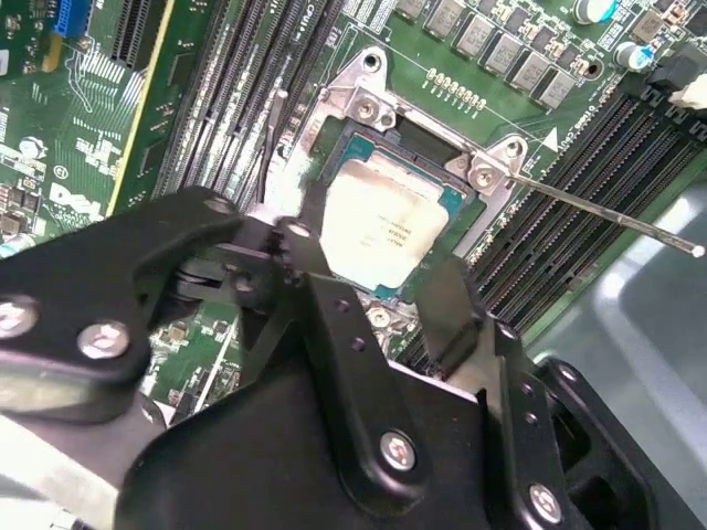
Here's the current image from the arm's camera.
Question: What's the z-distance of the spot at pixel 646,512 from the camera?
Answer: About 81 mm

Question: What's the z-distance of the cpu @ 387,221 from the camera?
Answer: About 159 mm

Question: What's the z-distance of the spot at pixel 535,146 from the camera?
Answer: About 151 mm

Question: What's the z-distance of the spot at pixel 644,63 from the camera?
Answer: About 129 mm

Question: What's the z-distance of the spot at pixel 240,150 from the camera?
Answer: About 154 mm

Question: What's the z-distance of the spot at pixel 120,304 from the camera?
Answer: About 68 mm

Question: Which of the spot at pixel 118,313 and the spot at pixel 298,148 is the camera farther from?
Answer: The spot at pixel 298,148

Question: What's the length of the vector from the cpu @ 387,221 to the spot at pixel 535,146?
Answer: About 57 mm

